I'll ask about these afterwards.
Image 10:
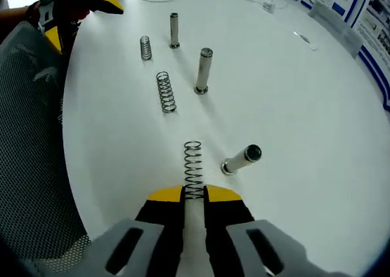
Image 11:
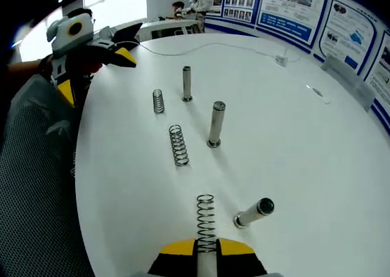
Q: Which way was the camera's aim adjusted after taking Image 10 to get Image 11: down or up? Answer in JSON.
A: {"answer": "up"}
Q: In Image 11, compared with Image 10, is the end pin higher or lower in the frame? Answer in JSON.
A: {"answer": "lower"}
